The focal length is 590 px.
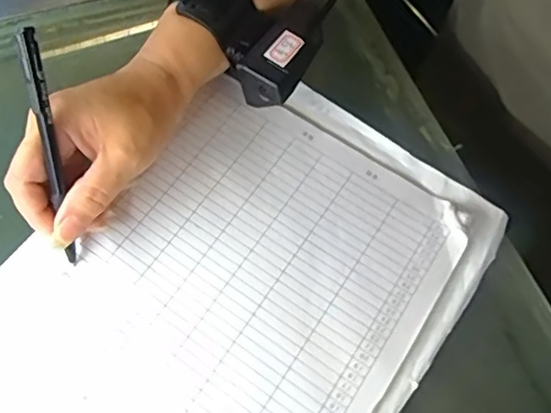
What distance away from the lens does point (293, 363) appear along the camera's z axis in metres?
0.335

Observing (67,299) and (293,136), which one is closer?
(67,299)

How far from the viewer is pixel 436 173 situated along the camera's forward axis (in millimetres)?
405

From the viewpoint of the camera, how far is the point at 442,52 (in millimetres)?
600

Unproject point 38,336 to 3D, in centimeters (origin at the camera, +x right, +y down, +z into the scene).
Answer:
(-13.3, 7.3, 31.6)

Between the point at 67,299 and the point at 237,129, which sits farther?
the point at 237,129

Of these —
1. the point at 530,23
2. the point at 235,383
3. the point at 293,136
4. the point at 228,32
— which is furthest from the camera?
the point at 530,23

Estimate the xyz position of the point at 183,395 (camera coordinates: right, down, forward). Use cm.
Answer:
(-5.0, 10.2, 31.5)

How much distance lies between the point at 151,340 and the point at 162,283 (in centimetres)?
3.4

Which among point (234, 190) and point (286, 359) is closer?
point (286, 359)

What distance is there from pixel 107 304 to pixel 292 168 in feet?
0.480

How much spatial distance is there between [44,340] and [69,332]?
0.014 meters

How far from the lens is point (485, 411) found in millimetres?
369

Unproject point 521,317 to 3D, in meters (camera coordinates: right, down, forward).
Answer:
(0.146, 0.067, 0.388)

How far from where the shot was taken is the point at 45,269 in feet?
1.082

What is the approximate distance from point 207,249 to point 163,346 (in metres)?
0.063

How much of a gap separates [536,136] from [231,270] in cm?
29.0

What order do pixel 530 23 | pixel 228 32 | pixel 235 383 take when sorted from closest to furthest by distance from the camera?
pixel 235 383
pixel 228 32
pixel 530 23

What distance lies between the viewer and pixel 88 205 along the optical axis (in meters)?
0.312

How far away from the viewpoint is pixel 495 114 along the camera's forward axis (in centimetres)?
58.1

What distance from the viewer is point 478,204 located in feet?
1.297

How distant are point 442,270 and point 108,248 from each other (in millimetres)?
199

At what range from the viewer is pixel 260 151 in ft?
1.284
